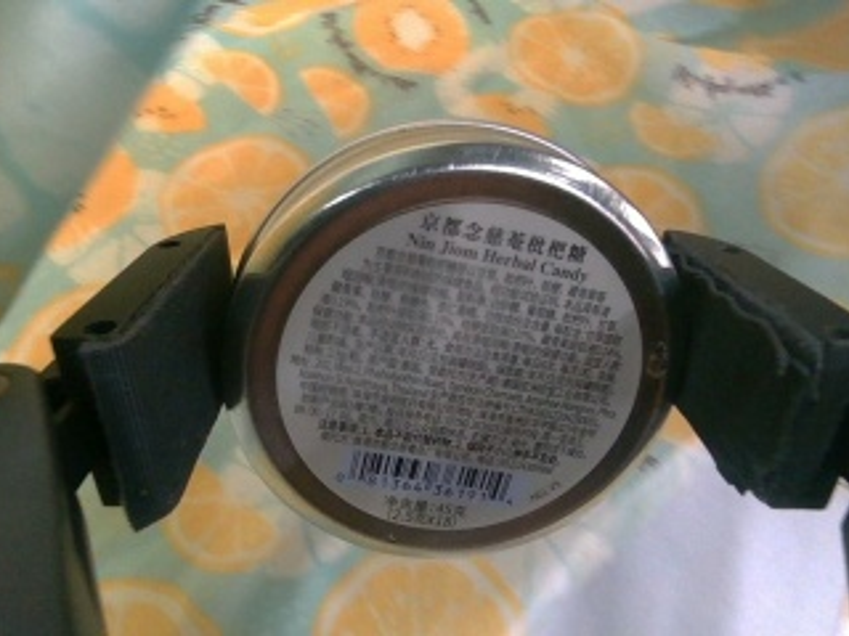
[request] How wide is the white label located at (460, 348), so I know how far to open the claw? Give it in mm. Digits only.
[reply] 58
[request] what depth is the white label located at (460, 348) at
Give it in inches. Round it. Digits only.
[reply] 4
